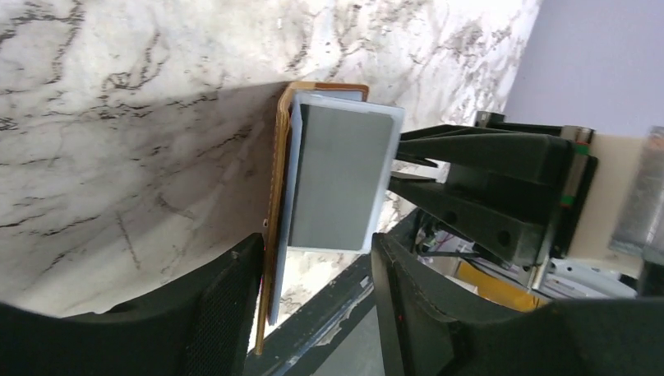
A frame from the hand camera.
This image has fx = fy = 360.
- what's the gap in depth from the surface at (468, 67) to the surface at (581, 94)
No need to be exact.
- 0.23 m
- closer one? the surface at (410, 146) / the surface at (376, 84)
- the surface at (410, 146)
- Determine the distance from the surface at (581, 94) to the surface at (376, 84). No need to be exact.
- 0.58 m
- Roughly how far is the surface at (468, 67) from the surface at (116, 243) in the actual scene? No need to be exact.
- 0.41 m
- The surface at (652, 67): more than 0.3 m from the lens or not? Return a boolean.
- true
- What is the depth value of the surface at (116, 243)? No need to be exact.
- 0.14 m
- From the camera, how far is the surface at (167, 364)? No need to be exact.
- 0.06 m
